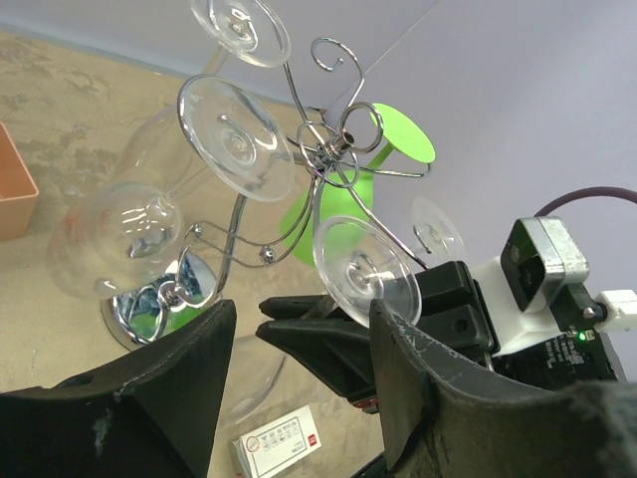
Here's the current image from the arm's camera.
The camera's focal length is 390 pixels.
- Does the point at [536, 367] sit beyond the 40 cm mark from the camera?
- nope
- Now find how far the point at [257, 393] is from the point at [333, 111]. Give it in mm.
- 721 mm
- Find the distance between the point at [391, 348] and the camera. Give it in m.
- 0.104 m
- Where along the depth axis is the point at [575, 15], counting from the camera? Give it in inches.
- 24.7 in
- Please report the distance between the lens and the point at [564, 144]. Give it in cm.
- 64.4 cm
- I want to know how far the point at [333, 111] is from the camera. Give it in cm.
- 98.4 cm
